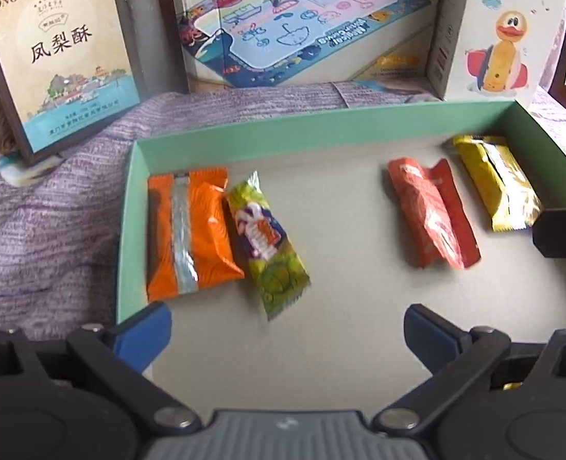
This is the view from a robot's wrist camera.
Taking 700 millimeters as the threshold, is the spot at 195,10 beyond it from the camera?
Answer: no
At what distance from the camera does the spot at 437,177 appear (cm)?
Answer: Depth: 33.4 centimeters.
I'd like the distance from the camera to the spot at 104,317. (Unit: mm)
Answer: Maybe 248 millimeters.
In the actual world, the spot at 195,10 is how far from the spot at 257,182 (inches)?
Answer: I'd say 8.2 inches.
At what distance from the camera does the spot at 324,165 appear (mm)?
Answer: I'd estimate 347 millimeters.
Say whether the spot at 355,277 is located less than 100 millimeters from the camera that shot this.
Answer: no
